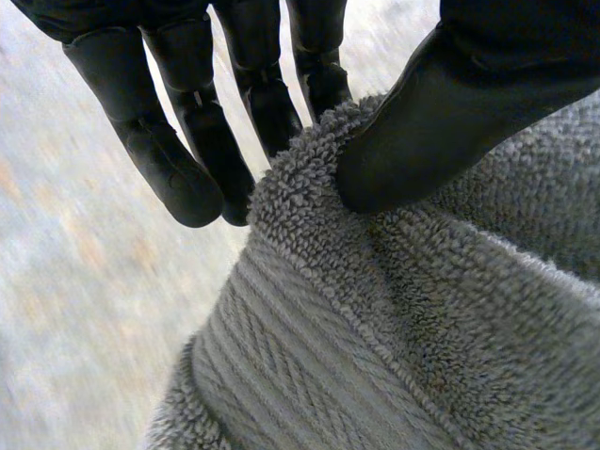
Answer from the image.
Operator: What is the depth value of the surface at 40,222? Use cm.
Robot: Estimated at 47.3 cm.
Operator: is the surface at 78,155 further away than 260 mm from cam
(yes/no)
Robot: yes
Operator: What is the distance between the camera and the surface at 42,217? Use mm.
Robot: It's about 474 mm away.
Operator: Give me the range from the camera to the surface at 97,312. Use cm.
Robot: About 47.3 cm from the camera.
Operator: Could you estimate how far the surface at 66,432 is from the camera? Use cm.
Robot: Maybe 44.9 cm.
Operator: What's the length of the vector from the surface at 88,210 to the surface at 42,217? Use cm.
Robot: Around 5.4 cm.
